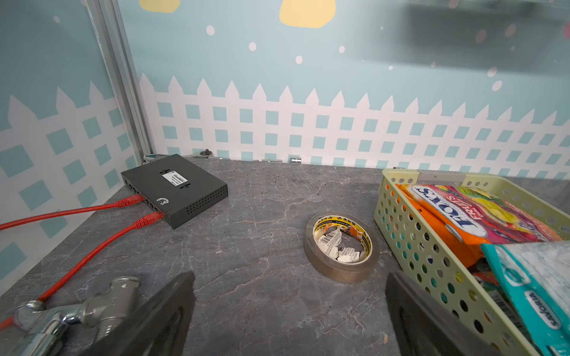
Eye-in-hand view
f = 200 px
### In which lateral direction, left or right, does the tape roll at (353, 272) sit relative to the gripper?
right

### To get my fingers lined up with the basket at (428, 261), which way and how far do I move sideways? [inches] No need to be exact. Digits only. Count right as positive.
6

### What is the depth value of the tape roll at (353, 272)? [inches] No need to be exact. Digits only.
9

### Tell me how much farther the gripper must advance to line up with the basket at (428, 261). [inches] No need to be exact. Digits only.
3

